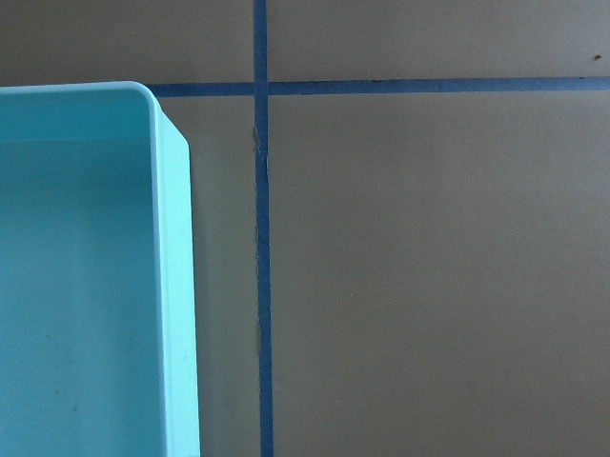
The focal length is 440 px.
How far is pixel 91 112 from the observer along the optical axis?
0.900ft

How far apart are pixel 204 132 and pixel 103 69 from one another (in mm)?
91

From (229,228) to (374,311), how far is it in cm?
13.1

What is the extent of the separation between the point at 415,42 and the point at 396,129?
0.07 metres

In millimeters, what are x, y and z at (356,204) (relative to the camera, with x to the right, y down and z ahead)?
(40, -18, 343)

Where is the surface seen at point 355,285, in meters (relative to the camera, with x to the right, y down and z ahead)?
(0.038, 0.046, 0.345)

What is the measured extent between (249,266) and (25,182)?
0.605ft

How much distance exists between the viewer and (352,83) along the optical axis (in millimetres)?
341

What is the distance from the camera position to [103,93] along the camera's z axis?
24.1cm

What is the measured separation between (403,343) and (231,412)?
5.76 inches

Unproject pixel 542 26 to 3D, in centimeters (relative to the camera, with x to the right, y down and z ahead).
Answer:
(18.4, -15.6, 34.1)

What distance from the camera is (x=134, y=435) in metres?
0.34

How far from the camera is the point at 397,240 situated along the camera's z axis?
0.34 m

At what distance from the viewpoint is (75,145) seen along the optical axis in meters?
0.34

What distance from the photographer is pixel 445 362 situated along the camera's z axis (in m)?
0.35

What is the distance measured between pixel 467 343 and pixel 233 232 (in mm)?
203

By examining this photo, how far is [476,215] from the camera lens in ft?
1.13

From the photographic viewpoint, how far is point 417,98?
341 mm
